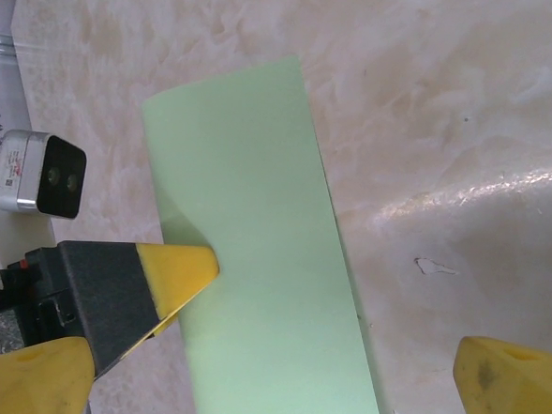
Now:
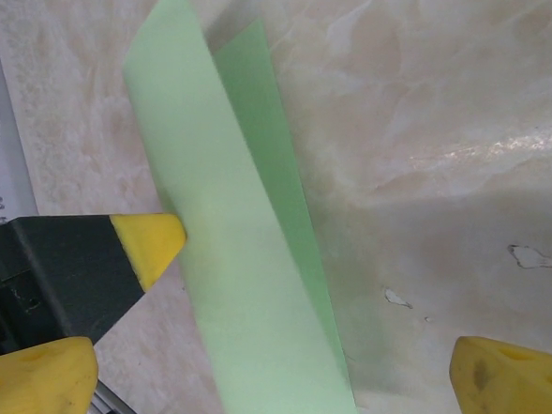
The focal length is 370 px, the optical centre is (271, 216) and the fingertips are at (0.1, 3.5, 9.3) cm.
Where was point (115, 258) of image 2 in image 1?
[137, 284]
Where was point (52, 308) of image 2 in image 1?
[81, 324]
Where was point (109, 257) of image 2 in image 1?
[131, 283]
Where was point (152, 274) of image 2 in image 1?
[170, 303]
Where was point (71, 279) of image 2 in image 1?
[97, 299]
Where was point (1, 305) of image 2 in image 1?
[43, 317]
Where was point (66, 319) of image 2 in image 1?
[89, 337]
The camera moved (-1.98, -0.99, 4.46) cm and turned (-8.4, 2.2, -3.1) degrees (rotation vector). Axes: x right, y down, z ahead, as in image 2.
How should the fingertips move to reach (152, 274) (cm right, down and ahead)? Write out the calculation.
Same point in image 1: (170, 303)
Lens distortion: small
With the camera's turn undone = (170, 303) rotated by (8.4, -2.2, 3.1) degrees = (154, 242)
Shift in y = 242 - 274 = -32 px
Pixels from centre = 242 - 216 = 26 px
Depth = (focal length * move down - pixels from centre * move ahead) / shift = (370 * (-0.99) - 26 * 4.46) / (-32) = (-366.3 - 115.96) / (-32) = -482.26 / (-32) = 15.1 cm
Right of the camera = (x - centre x) * depth / focal length = (152 - 271) * 15.1 / 370 = -4.9 cm
Down from the camera = (y - centre y) * depth / focal length = (274 - 216) * 15.1 / 370 = 2.4 cm
From the fingertips = (right, down, depth) - fingertips = (-4.9, 2.4, 15.1) - (0.1, 3.5, 9.3) = (-5.0, -1.1, 5.8) cm
Is that point where the fingertips would close? no
